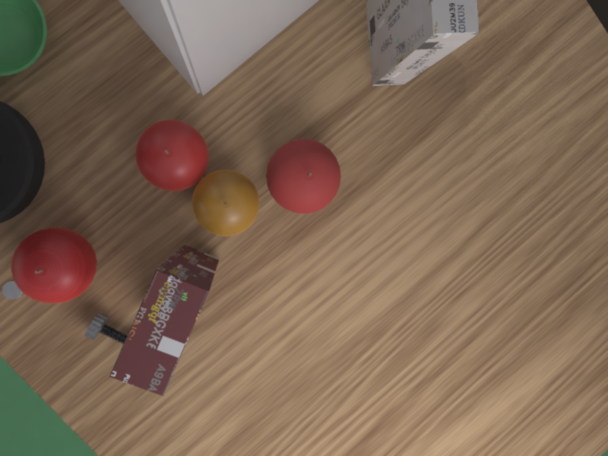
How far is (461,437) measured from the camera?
578 mm

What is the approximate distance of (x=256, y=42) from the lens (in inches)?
18.80

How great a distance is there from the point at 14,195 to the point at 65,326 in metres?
0.149

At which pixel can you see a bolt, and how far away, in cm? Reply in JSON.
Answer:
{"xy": [103, 329], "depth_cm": 49.1}

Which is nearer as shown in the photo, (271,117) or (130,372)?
(130,372)

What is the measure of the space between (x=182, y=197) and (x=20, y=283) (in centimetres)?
17.6

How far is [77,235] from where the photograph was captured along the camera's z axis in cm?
46.4

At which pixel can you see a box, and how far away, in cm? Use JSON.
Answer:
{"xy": [166, 320], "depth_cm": 34.0}

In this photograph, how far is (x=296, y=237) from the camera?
533mm

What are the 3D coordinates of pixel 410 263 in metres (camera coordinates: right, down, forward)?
(0.128, 0.042, 0.554)

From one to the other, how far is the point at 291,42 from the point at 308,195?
0.605 feet

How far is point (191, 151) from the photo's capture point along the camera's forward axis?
17.73 inches

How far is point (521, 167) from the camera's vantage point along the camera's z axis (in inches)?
22.29

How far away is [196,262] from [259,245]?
106 mm

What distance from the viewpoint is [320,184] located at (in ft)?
1.511

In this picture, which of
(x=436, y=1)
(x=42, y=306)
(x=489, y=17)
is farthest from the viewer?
(x=489, y=17)

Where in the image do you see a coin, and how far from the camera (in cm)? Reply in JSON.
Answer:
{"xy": [11, 290], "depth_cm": 49.1}

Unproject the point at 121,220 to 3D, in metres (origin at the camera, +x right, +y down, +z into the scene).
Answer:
(-0.199, -0.009, 0.504)

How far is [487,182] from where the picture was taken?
56.1 cm

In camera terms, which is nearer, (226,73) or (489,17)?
(226,73)
